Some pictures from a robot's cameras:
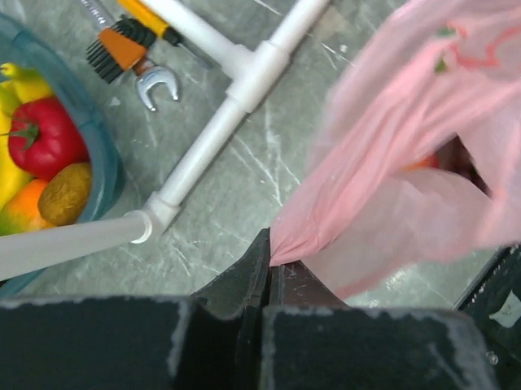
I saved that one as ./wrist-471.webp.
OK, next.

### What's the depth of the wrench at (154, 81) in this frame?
39.3 centimeters

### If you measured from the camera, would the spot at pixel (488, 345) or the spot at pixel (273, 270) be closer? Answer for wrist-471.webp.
The spot at pixel (273, 270)

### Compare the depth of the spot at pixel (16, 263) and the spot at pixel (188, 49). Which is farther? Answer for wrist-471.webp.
The spot at pixel (188, 49)

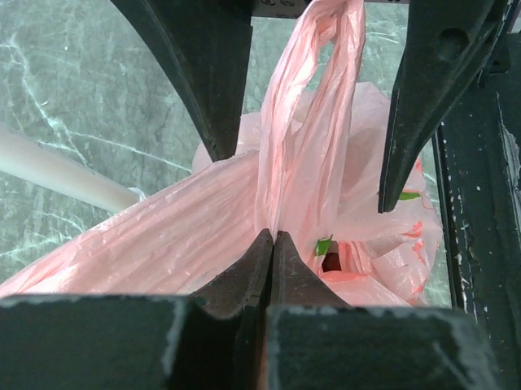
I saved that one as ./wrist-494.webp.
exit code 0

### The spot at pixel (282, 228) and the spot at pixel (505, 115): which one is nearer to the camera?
The spot at pixel (282, 228)

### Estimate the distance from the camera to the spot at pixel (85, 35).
46.5 centimeters

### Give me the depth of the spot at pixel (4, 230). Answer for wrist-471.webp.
38.3 centimeters

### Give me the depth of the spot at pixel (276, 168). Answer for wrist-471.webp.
38.0 centimeters

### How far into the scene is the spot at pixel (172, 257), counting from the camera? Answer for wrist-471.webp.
40.6 centimeters

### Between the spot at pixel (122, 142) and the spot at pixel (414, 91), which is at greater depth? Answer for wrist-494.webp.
The spot at pixel (122, 142)

